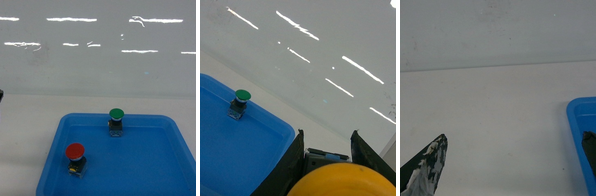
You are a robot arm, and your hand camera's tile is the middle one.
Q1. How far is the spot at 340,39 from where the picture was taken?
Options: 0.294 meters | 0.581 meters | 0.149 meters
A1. 0.581 meters

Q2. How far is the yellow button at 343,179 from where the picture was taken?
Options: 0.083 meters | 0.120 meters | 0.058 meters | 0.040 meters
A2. 0.058 meters

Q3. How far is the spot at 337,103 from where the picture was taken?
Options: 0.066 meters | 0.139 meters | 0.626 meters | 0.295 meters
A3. 0.626 meters

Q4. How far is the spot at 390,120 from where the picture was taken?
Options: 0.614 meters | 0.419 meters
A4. 0.614 meters

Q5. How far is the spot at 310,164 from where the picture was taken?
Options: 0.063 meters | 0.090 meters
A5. 0.090 meters

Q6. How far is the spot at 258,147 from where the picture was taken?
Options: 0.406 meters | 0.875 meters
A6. 0.406 meters

